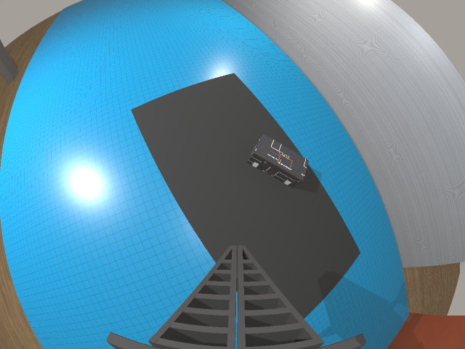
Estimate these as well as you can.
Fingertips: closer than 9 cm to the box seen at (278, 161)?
nope

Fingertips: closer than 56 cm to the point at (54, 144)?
yep

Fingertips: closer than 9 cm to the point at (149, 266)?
nope

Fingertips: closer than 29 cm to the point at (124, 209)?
yep

